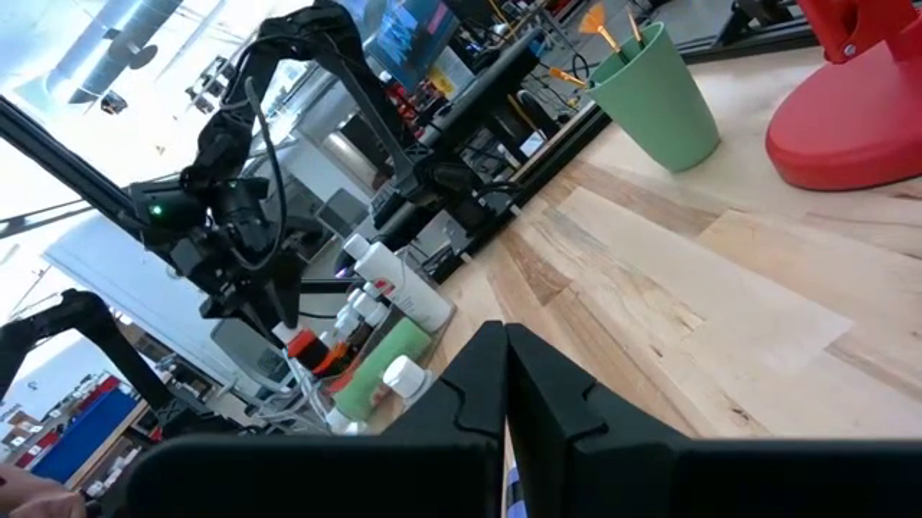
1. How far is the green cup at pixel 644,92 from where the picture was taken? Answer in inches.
The depth is 16.1 in.
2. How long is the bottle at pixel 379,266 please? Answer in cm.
About 16.6 cm.
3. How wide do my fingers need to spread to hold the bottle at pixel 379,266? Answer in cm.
Something like 4.6 cm.
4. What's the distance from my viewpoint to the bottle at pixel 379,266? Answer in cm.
It's roughly 59.4 cm from the lens.
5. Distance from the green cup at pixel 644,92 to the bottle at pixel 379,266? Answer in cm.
~35.7 cm
